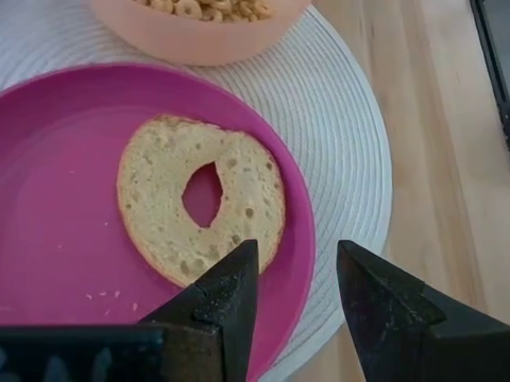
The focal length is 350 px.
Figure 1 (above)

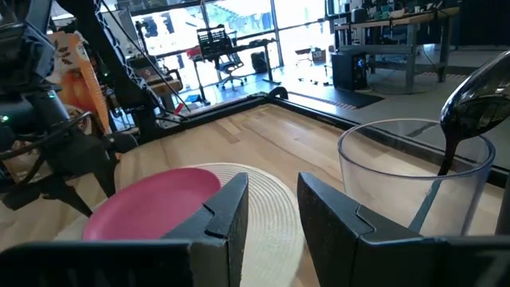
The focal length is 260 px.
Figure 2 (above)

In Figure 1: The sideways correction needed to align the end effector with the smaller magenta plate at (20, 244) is 13.5 centimetres to the left.
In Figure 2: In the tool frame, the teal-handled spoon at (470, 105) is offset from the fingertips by 13.1 centimetres to the right, 2.1 centimetres up and 7.0 centimetres forward.
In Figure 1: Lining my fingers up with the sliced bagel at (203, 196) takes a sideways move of 4.8 centimetres to the left.
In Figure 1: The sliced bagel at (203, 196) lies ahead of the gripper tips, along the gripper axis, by 9.3 centimetres.
